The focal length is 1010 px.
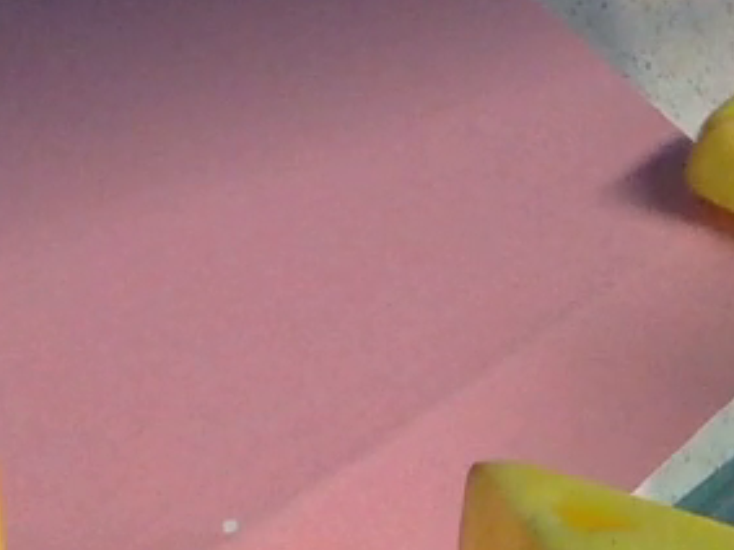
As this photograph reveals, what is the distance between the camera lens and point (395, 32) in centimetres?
20.9

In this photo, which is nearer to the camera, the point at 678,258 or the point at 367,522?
the point at 367,522

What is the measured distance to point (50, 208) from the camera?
0.491 feet

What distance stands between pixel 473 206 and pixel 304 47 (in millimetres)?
45

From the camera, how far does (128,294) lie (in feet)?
0.480

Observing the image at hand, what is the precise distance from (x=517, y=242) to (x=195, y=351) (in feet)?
0.217

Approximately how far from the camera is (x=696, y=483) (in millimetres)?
438

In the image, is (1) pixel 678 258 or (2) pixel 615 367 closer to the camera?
(2) pixel 615 367

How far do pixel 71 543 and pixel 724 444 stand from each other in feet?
1.242

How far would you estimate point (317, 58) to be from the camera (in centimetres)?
19.4

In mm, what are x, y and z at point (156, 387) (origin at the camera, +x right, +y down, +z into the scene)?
(-29, 15, 139)

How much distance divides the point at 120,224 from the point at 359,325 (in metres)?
0.040

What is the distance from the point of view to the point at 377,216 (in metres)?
0.175

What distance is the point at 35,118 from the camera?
0.521 ft

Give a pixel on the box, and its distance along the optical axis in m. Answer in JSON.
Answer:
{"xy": [112, 195], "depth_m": 0.156}

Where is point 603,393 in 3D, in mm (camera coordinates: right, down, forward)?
(37, 18, 171)

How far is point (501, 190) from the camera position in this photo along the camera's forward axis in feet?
0.625

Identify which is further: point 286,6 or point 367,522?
point 286,6
